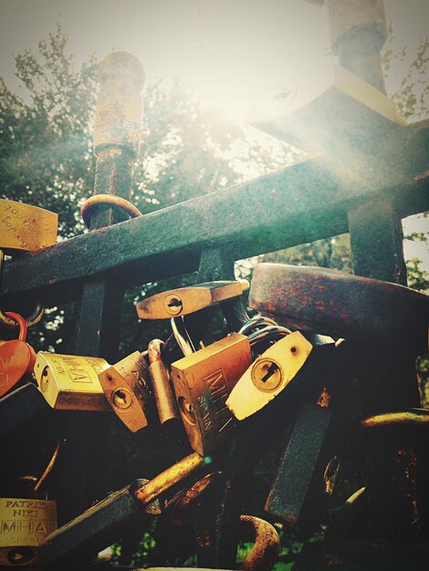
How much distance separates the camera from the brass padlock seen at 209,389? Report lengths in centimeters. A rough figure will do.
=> 18 centimeters
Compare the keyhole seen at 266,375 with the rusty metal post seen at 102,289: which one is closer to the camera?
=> the keyhole
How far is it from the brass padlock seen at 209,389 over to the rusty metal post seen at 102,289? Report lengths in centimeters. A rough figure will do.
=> 11 centimeters
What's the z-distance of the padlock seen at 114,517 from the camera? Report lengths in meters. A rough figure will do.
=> 0.18 meters
